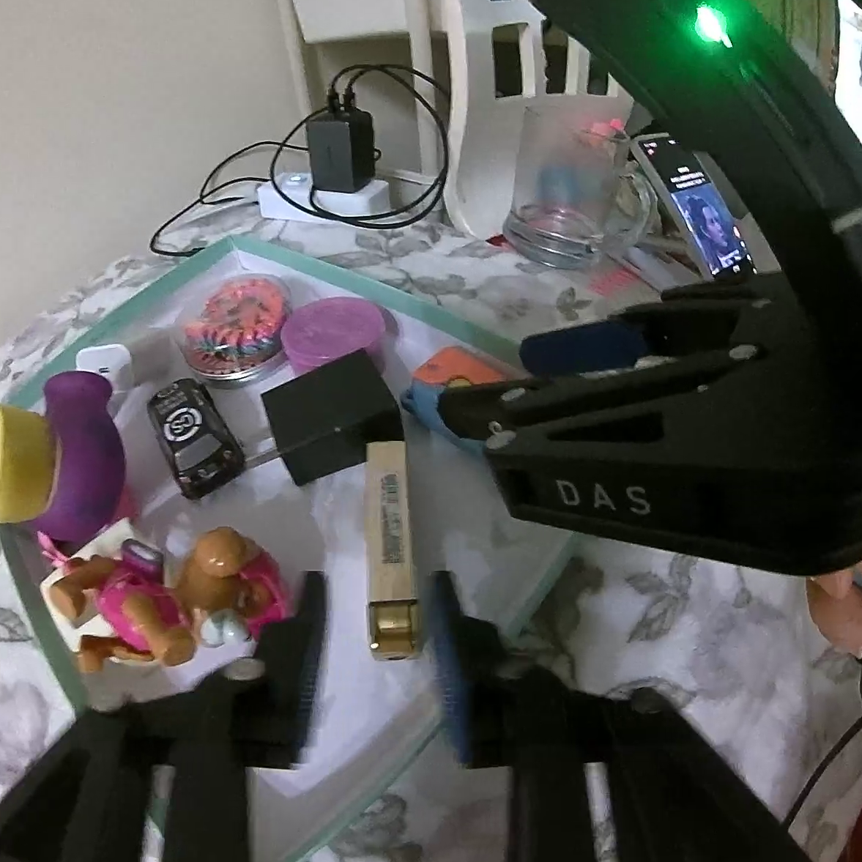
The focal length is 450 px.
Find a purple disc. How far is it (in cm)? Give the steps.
Pixel: (332, 328)
Opposite edges: (281, 339), (385, 327)
Apparent size = sqrt((385 - 281)^2 + (339 - 327)^2) = 105 px
Real size: about 5.0 cm
Depth = focal length * real size / apparent size = 450 * 5.0 / 105 = 21.4 cm
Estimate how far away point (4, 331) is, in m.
0.337
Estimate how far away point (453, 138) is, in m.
0.260
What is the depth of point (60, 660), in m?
0.129
